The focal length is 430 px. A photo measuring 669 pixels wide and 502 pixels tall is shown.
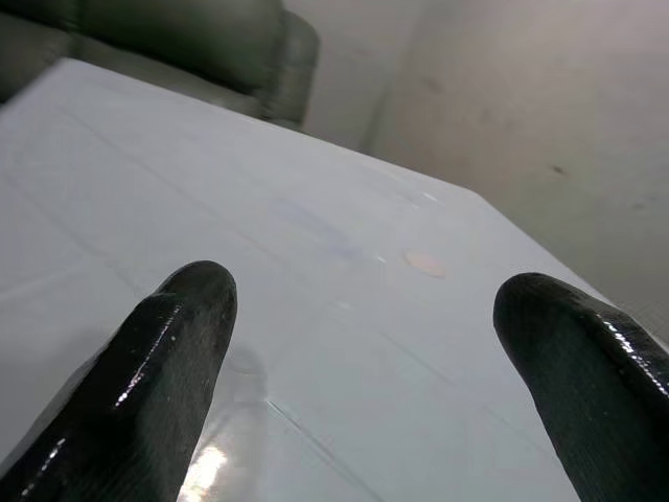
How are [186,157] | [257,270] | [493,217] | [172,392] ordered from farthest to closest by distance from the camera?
1. [493,217]
2. [186,157]
3. [257,270]
4. [172,392]

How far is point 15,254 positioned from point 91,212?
0.068 m

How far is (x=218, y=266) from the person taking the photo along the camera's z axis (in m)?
0.098

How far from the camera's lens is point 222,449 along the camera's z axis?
0.569 ft

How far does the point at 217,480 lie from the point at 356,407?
85 mm

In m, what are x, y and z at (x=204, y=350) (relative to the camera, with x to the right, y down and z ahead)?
(-0.026, 0.019, 0.080)

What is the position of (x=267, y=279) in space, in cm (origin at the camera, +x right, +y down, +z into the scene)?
(-5.4, 2.2, 30.0)

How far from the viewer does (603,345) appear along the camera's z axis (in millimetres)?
68

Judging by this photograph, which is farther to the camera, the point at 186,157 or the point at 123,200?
the point at 186,157

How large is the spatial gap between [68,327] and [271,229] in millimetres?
197

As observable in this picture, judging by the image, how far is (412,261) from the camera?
1.442ft

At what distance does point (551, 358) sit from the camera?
0.081 meters

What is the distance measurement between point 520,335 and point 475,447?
17.2 centimetres

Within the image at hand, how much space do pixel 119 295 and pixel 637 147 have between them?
0.988 meters

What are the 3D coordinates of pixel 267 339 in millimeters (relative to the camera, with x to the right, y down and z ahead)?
(-44, 52, 244)

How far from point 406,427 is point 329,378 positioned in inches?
1.91

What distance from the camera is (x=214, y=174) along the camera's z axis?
17.09 inches

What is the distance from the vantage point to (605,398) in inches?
2.63

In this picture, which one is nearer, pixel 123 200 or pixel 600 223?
pixel 123 200

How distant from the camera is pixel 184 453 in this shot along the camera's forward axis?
0.074 metres

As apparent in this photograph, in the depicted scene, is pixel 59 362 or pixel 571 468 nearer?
pixel 571 468

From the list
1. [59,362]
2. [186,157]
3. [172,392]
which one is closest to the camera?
[172,392]

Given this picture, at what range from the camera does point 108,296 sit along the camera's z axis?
22.2cm
